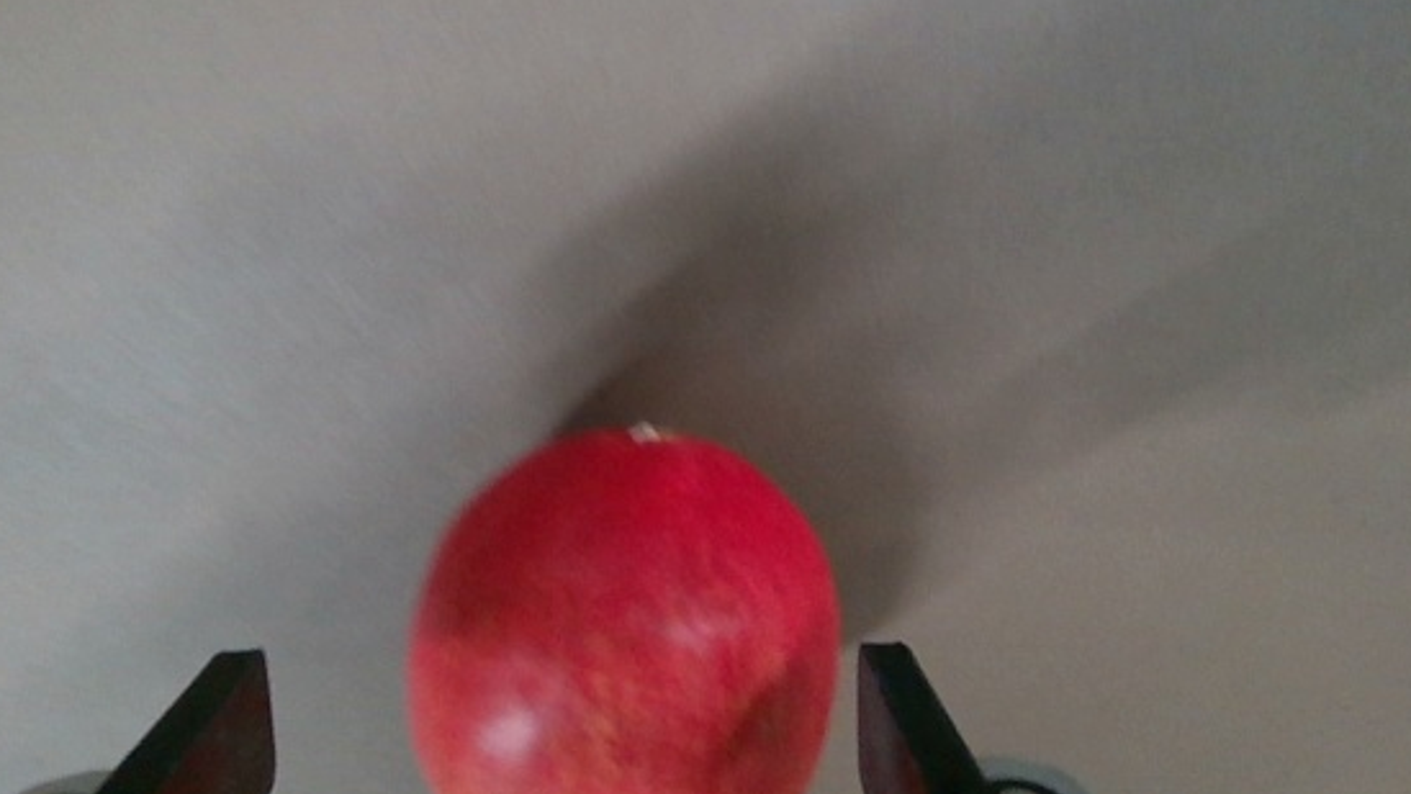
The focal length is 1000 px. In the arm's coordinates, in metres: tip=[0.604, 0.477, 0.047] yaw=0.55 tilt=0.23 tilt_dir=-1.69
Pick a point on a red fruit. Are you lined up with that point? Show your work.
Red fruit: pixel (625, 700)
Going straight down, the gripper lands at: (565, 664)
Offset right in the image ≈ 0.013 m
Offset up in the image ≈ 0.012 m (as if seen from straight overhead; perspective puts the point's pixel below the landing spot)
Image right, in the arm's axes = (cos(yaw), sin(yaw)) = (cos(0.55), sin(0.55)) = (0.853, 0.523)
Image up, in the arm's axes = (-sin(yaw), cos(yaw)) = (-0.523, 0.853)
Move = offset right · image right + offset up · image up = 0.013 · (0.853, 0.523) + 0.012 · (-0.523, 0.853) = (0.005, 0.017) m
New position = tip + move = (0.604, 0.477) + (0.005, 0.017) = (0.609, 0.494) m
Length of the move = √(0.005² + 0.017²) = 0.018 m
Lined up (within 0.02 m)? 0.018 < 0.02, so yes
